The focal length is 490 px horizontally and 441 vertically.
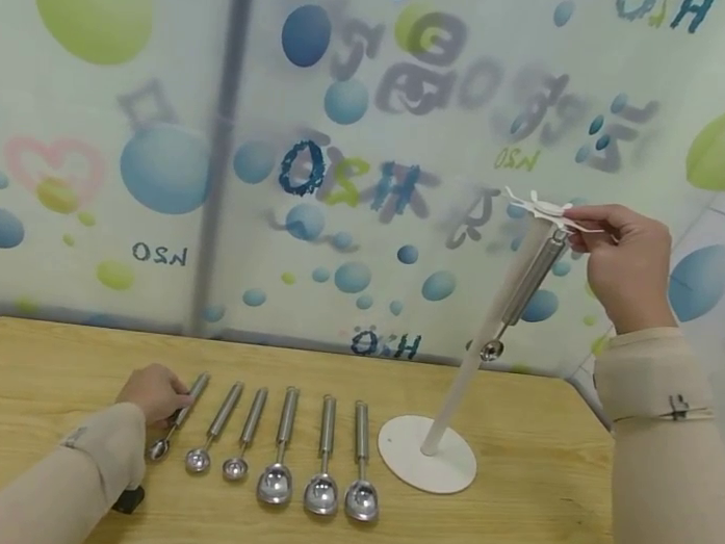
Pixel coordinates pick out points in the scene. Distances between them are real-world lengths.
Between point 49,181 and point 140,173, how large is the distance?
12.4 cm

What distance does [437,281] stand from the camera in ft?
2.666

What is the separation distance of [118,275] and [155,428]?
262 mm

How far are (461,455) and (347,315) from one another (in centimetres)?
29.0

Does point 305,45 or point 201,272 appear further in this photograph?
point 201,272

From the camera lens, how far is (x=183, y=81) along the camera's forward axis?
0.583 meters

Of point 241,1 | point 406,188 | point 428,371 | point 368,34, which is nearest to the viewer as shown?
point 241,1

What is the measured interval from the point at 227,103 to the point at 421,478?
0.578m

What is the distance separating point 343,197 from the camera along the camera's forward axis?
71.5cm

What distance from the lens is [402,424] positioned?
70.7 centimetres

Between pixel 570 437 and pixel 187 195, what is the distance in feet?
2.288

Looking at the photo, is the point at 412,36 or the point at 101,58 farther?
the point at 412,36

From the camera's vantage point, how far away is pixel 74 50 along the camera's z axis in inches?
22.05

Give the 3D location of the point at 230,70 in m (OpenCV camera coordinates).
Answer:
(-0.155, -0.262, 0.581)

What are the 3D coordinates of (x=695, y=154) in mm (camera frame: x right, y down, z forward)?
(448, -174, 730)

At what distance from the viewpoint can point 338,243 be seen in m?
0.749

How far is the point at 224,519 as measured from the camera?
1.676 feet

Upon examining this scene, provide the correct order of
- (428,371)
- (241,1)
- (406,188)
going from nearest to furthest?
(241,1) < (406,188) < (428,371)

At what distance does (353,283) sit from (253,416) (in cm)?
27.5

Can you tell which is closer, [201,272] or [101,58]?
[101,58]

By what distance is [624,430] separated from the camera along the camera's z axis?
0.416 m

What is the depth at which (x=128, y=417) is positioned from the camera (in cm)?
46.4

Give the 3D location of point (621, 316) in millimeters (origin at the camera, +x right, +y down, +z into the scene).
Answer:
(220, 43, 446)
